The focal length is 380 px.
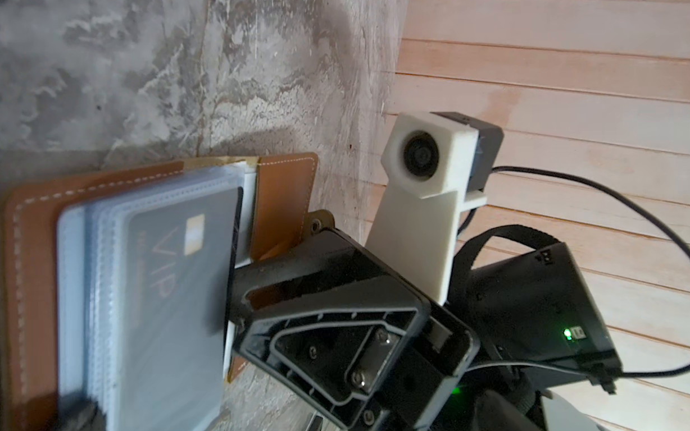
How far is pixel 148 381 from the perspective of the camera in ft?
0.34

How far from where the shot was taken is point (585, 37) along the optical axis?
0.63 meters

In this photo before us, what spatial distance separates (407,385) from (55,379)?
0.14 metres

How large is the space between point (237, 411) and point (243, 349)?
108mm

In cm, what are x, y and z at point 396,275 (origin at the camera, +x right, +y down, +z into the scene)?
(2.3, 2.7, 18.8)

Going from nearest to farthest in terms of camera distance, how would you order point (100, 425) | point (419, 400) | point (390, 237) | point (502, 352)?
1. point (100, 425)
2. point (419, 400)
3. point (390, 237)
4. point (502, 352)

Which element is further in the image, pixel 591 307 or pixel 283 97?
pixel 591 307

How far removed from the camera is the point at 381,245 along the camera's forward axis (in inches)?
8.43

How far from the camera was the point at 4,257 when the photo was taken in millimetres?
63

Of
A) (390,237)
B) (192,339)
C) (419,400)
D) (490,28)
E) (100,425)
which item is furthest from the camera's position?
(490,28)

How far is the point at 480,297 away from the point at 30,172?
0.23 m

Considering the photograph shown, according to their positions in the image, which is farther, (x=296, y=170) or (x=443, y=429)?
(x=443, y=429)

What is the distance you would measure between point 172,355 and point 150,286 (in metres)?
0.03

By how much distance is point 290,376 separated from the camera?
15.4 cm

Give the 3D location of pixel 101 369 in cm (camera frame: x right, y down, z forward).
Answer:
(-6.0, 3.6, 8.6)

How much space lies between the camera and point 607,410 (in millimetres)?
688

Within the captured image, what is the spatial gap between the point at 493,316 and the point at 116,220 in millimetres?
213

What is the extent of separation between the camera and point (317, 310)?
0.15 meters

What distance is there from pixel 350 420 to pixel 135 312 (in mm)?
117

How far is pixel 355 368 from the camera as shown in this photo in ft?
0.57

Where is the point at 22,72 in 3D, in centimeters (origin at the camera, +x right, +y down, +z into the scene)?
(-6.2, -2.6, 6.3)

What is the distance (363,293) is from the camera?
0.17m

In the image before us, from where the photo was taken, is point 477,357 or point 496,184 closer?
point 477,357
